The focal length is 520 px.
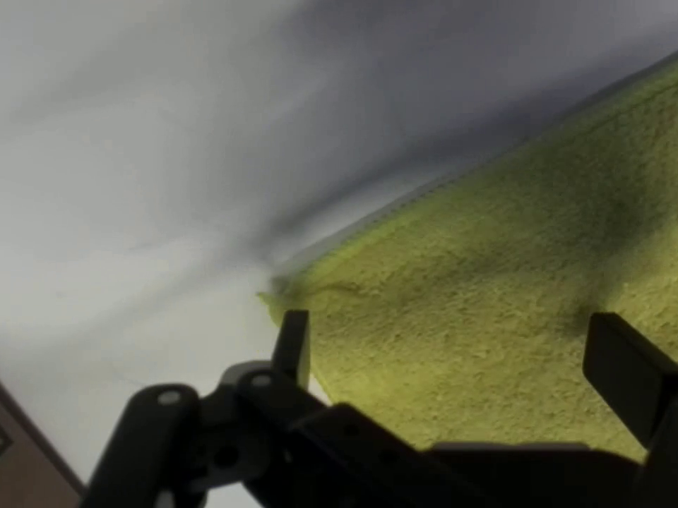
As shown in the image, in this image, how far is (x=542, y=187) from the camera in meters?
0.154

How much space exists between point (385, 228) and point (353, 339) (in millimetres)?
42

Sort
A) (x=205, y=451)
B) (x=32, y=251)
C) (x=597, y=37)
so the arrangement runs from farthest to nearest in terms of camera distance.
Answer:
(x=32, y=251) → (x=597, y=37) → (x=205, y=451)

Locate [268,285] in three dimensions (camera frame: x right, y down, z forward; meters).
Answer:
(-0.024, 0.011, 0.179)

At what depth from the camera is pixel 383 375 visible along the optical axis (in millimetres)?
185

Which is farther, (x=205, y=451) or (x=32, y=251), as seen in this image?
(x=32, y=251)

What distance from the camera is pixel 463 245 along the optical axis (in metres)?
0.164

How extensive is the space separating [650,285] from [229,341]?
0.144 meters

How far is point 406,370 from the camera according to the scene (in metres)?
0.183

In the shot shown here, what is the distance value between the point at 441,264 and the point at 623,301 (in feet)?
0.196

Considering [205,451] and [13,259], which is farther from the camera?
[13,259]

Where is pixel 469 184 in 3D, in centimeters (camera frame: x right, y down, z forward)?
(4.0, -2.1, 15.7)

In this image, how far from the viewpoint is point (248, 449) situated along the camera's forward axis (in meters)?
0.114

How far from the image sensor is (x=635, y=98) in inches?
5.56

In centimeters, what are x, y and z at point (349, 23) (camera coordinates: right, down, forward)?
(0.3, -6.3, 14.2)

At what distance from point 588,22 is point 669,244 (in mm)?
71

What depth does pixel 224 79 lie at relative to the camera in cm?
15.2

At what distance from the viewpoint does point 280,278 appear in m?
0.178

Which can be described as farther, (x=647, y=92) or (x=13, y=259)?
(x=13, y=259)

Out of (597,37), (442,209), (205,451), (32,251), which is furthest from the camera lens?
(32,251)

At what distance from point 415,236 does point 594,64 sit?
0.226 feet

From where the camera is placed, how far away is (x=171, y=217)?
17.2cm

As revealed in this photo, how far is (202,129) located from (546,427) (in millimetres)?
158
